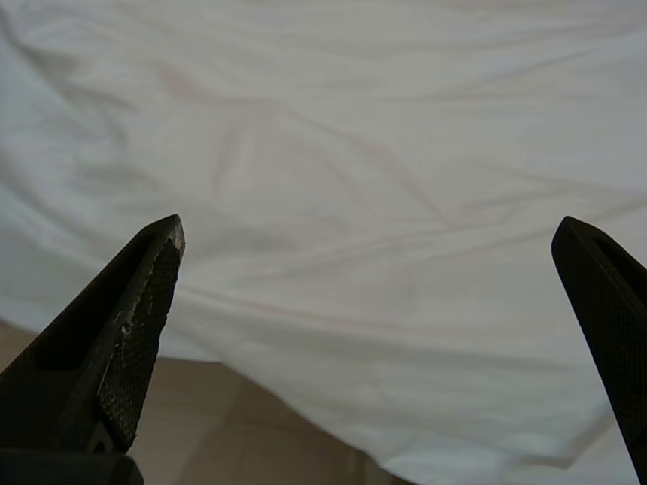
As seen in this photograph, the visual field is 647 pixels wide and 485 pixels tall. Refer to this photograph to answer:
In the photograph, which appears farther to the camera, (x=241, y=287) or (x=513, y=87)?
(x=513, y=87)

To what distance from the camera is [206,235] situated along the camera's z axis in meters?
0.42

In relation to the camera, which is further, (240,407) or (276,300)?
(240,407)

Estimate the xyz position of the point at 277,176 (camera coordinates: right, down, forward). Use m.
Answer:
(-0.040, -0.058, 0.436)

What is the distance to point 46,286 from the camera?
24.08 inches

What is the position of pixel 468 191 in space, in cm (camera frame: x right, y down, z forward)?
(13.7, -4.8, 46.1)

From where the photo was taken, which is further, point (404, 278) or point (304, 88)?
point (304, 88)

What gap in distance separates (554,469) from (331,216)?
0.28 meters

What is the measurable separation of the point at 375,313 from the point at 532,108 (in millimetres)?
262

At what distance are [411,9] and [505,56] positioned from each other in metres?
0.11

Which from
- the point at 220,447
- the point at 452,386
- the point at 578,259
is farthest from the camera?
the point at 220,447

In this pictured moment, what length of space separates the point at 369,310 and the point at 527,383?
5.51 inches

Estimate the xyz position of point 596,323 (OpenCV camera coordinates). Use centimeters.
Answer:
(5.8, 1.7, 10.2)

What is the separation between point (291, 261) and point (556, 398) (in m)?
0.25

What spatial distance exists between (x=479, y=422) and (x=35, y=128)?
1.517 feet

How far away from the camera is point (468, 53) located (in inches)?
19.99

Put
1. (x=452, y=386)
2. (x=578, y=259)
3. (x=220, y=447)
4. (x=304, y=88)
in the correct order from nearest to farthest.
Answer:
(x=578, y=259), (x=452, y=386), (x=304, y=88), (x=220, y=447)

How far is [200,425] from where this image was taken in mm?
917

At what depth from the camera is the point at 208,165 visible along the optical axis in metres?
0.42

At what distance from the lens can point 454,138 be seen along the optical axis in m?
0.48

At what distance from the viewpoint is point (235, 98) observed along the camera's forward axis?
45.8cm

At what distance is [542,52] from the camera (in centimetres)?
50.4

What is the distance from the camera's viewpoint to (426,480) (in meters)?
0.45
